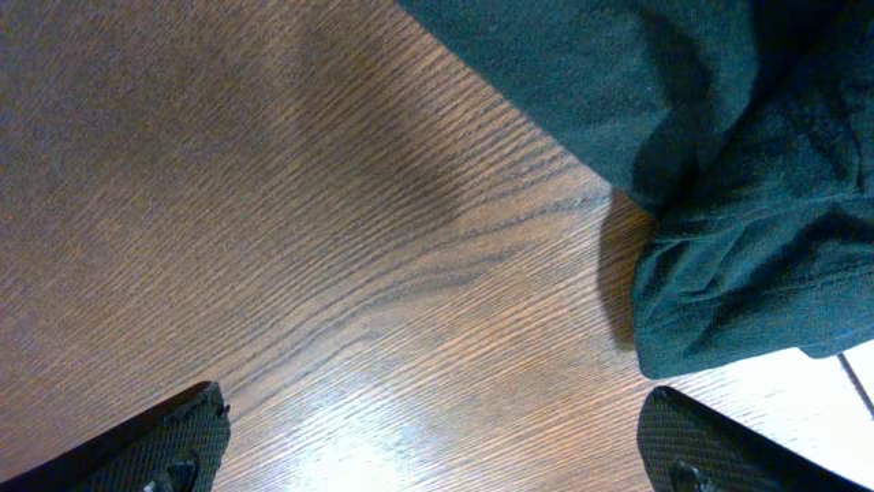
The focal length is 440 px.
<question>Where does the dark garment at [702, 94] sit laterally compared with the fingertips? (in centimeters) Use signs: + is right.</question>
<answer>7.0</answer>
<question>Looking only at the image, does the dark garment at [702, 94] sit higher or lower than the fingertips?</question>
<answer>higher</answer>
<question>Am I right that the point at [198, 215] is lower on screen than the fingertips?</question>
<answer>no</answer>
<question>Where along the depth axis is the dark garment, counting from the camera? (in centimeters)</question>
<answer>11.4</answer>
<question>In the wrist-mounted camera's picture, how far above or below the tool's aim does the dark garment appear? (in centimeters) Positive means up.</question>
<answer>5.9</answer>
